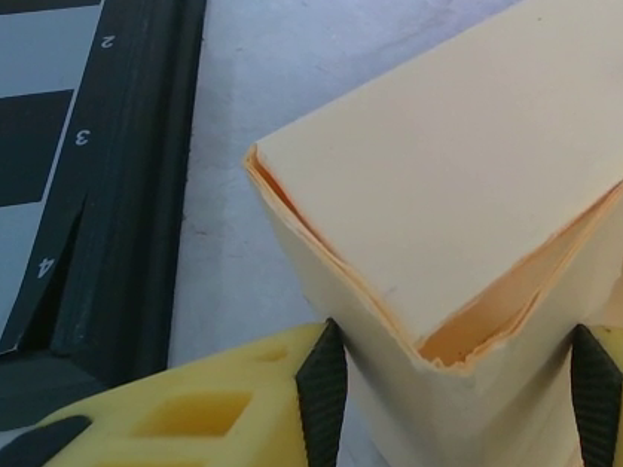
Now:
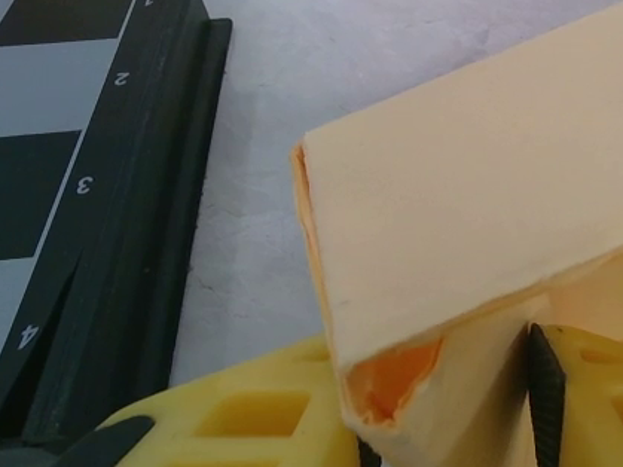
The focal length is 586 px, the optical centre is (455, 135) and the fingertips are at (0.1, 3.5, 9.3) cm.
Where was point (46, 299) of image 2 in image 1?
[59, 236]
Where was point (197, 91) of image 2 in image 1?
[177, 57]
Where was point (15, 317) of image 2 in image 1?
[31, 251]
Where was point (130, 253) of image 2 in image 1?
[130, 196]
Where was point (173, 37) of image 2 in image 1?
[153, 3]
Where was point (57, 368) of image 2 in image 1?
[75, 291]
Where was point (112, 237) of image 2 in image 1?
[113, 180]
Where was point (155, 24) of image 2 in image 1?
out of view
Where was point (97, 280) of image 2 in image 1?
[103, 217]
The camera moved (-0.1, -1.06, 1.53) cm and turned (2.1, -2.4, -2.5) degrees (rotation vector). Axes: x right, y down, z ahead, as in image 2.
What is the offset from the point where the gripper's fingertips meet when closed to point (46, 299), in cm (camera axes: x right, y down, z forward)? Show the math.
Match in image 1: (59, 236)
Lens distortion: small
With the camera's turn undone = (59, 236) rotated by (-2.1, 2.4, 2.5) degrees = (87, 239)
Parallax in y = 239 - 299 = -60 px
Pixels from centre = 239 - 135 = 104 px
Depth = (focal length * move down - pixels from centre * move ahead) / parallax = (586 * (-1.06) - 104 * 1.53) / (-60) = (-621.16 - 159.12) / (-60) = -780.28 / (-60) = 13.0 cm
Right of the camera = (x - centre x) * depth / focal length = (46 - 455) * 13.0 / 586 = -9.1 cm
Down from the camera = (y - centre y) * depth / focal length = (299 - 135) * 13.0 / 586 = 3.6 cm
From the fingertips = (right, down, depth) - fingertips = (-9.1, 3.6, 13.0) - (0.1, 3.5, 9.3) = (-9.2, 0.1, 3.7) cm
Between the fingers? no
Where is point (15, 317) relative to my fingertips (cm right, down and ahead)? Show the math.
Match in image 1: (31, 251)
Lens distortion: small
With the camera's turn undone = (31, 251) rotated by (-2.1, 2.4, 2.5) degrees = (59, 252)
Parallax in y = 252 - 317 = -65 px
Pixels from centre = 252 - 135 = 117 px
Depth = (focal length * move down - pixels from centre * move ahead) / parallax = (586 * (-1.06) - 117 * 1.53) / (-65) = (-621.16 - 179.01) / (-65) = -800.17 / (-65) = 12.3 cm
Right of the camera: about -9.4 cm
Down from the camera: about 3.9 cm
From the fingertips = (right, down, depth) - fingertips = (-9.4, 3.9, 12.3) - (0.1, 3.5, 9.3) = (-9.5, 0.4, 3.0) cm
Between the fingers? no
